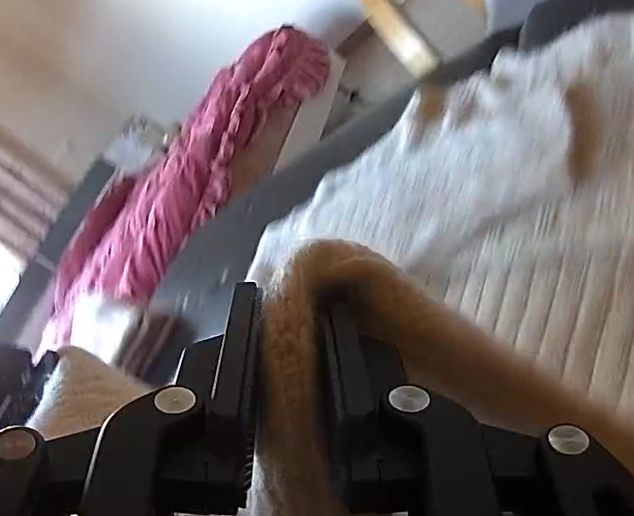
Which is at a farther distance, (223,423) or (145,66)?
(145,66)

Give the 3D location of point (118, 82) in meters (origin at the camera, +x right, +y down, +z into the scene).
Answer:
(-1.430, -1.227, 3.424)

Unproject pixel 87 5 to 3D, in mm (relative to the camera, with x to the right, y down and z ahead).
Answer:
(-1493, -1593, 2882)

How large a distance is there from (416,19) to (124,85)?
2.35 metres

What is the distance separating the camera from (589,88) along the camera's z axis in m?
0.26

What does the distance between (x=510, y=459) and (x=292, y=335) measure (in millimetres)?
48

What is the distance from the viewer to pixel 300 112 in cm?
194.1

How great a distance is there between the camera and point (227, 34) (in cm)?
287.9

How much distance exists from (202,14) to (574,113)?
2.96 metres

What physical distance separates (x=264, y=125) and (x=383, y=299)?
5.724 ft

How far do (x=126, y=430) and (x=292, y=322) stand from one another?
0.04m

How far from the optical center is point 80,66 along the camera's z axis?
3.36m

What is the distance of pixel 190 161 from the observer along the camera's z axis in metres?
1.54

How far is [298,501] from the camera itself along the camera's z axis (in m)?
0.09

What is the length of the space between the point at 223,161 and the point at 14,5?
2.74 metres

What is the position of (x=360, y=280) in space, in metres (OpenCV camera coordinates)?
(0.009, 0.005, 0.112)

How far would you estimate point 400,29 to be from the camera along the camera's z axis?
1.789 ft

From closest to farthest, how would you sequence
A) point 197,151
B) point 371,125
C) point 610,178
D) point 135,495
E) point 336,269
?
1. point 135,495
2. point 336,269
3. point 610,178
4. point 371,125
5. point 197,151

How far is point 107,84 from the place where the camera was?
345.6 cm

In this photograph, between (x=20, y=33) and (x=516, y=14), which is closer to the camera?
(x=516, y=14)

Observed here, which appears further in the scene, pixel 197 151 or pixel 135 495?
pixel 197 151

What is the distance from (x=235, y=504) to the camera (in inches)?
2.91

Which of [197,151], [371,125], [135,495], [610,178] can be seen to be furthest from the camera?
[197,151]
